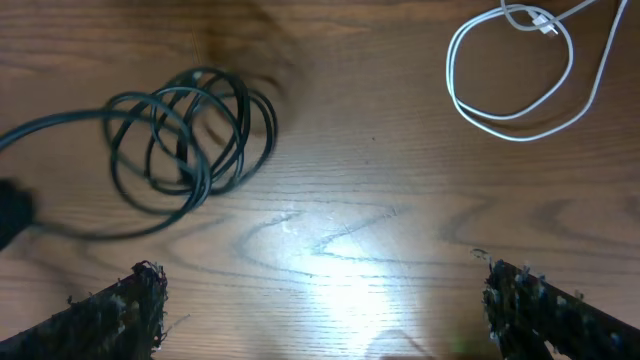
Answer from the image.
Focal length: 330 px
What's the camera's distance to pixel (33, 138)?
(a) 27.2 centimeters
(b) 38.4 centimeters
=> b
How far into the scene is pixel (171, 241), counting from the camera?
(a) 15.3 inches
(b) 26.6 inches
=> a
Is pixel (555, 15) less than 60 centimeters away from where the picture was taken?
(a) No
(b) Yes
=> b
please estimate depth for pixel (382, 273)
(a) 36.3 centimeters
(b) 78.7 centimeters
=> a
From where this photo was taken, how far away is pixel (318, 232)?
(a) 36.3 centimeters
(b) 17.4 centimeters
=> a
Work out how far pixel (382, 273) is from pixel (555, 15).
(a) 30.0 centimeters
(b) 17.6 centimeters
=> a
